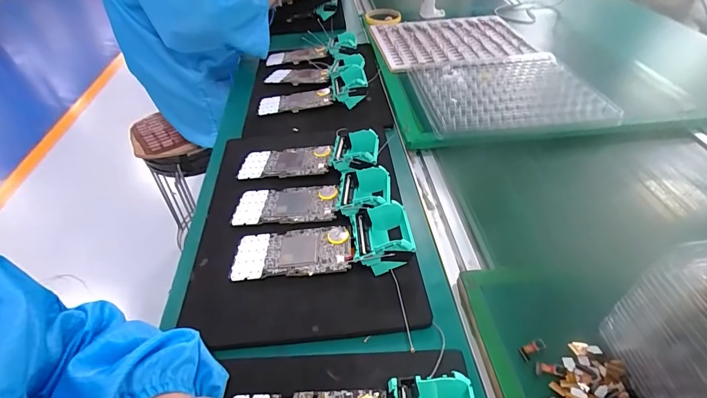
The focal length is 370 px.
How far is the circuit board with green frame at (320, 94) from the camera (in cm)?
65.2
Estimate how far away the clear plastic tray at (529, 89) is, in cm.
64.3
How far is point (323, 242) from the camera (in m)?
0.383
